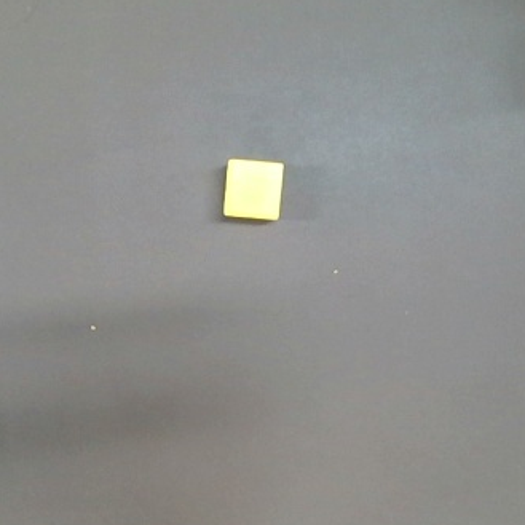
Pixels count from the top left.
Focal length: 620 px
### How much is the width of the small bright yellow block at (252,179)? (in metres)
0.049

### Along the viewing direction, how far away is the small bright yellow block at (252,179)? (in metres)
0.540

